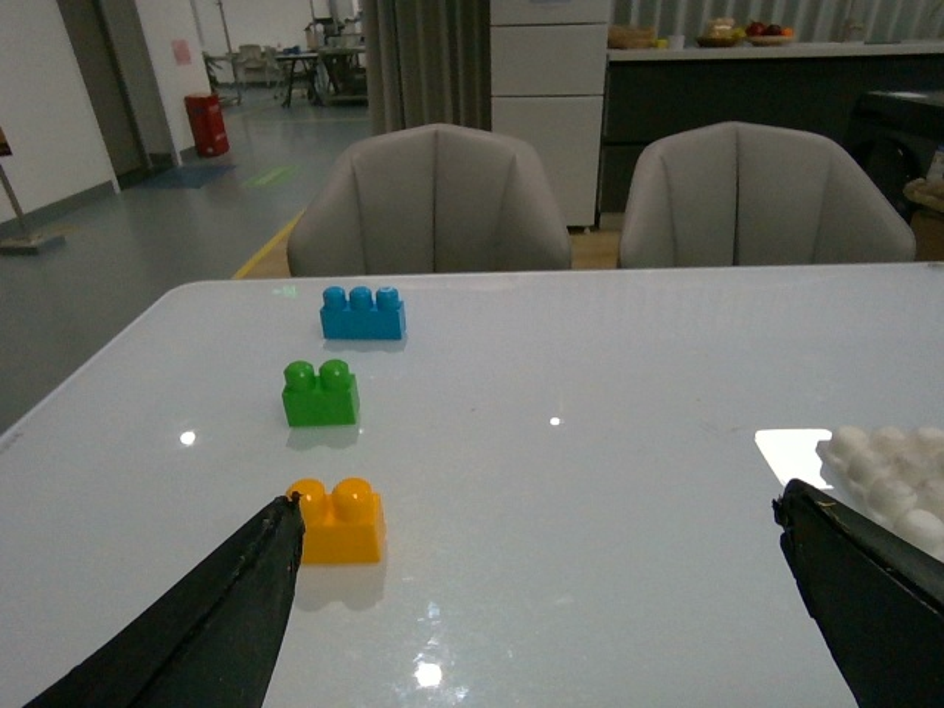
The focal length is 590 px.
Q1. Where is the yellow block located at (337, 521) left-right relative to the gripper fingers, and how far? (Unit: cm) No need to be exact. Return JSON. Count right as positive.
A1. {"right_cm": -10}

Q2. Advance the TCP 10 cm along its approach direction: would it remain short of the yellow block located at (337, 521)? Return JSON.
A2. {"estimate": true}

